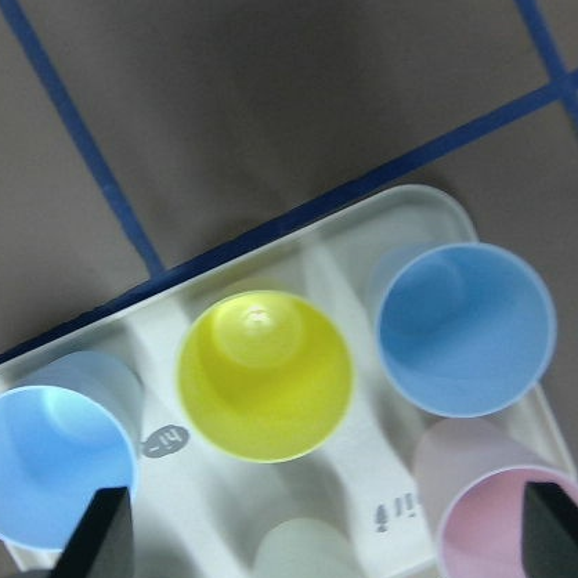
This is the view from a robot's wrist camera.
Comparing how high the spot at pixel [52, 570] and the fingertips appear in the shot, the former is lower.
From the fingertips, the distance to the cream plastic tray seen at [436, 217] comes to 213 mm.
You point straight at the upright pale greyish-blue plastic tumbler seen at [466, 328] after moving 82 mm right and 9 mm up.
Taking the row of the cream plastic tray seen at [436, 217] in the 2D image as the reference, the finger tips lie below it.
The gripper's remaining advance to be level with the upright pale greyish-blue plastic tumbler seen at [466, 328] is 161 mm.
